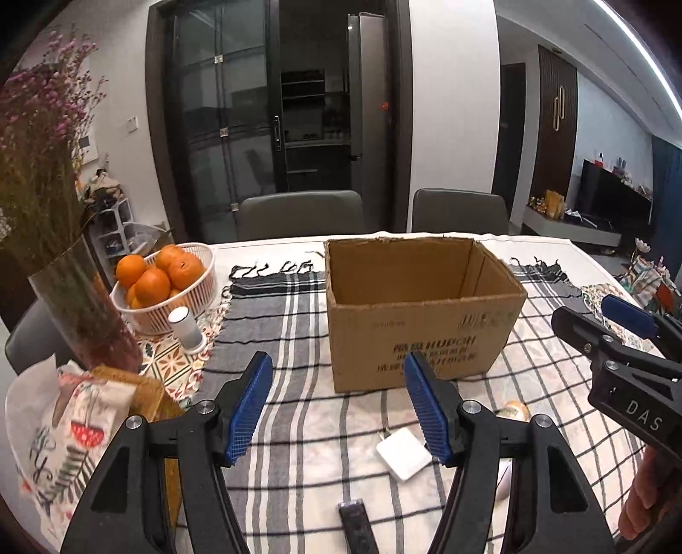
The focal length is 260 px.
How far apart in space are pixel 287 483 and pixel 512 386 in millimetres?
334

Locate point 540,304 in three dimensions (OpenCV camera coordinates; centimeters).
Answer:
(44.5, 3.2, 45.1)

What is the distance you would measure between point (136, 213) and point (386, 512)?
2027 mm

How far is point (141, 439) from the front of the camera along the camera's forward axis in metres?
0.055

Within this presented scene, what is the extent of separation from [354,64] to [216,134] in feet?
3.119

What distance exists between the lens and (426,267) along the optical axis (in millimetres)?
385

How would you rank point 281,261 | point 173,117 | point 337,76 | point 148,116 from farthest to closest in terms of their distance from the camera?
point 337,76 → point 173,117 → point 148,116 → point 281,261

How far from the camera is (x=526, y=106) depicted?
5.799ft

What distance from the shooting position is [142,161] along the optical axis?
118.2 centimetres

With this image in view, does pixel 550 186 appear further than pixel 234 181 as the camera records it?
Yes

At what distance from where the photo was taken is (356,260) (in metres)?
0.371

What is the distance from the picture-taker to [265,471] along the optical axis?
241 millimetres

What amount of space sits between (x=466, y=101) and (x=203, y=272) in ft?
5.264

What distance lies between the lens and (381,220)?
180.4 cm

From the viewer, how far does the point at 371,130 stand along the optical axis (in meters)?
1.427

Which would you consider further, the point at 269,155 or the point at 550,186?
the point at 550,186

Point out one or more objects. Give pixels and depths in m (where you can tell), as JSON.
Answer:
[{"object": "small white cylinder", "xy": [186, 330], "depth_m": 0.363}, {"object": "dark flat remote-like bar", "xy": [356, 526]}]

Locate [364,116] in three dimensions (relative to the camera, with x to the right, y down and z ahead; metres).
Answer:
(0.164, -1.084, 1.373)
